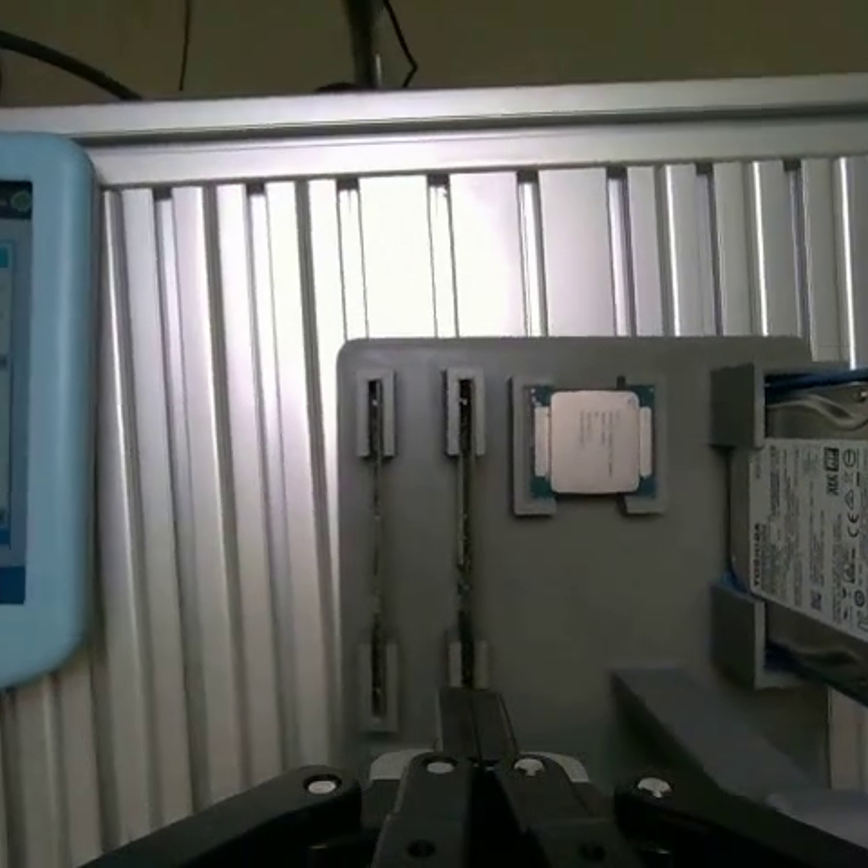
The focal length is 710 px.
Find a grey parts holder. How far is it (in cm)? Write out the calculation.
Position in the image: (592, 586)
Edges: (577, 339), (583, 760)
Size in the image = √((583 − 577)² + (760 − 339)²) = 421 px
True size ≈ 18.3 cm
Distance = focal length × true size ÷ size in the image = 710 × 18.3 ÷ 421 = 30.9 cm
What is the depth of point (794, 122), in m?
0.321
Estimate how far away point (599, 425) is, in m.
0.294
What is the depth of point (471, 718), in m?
0.134
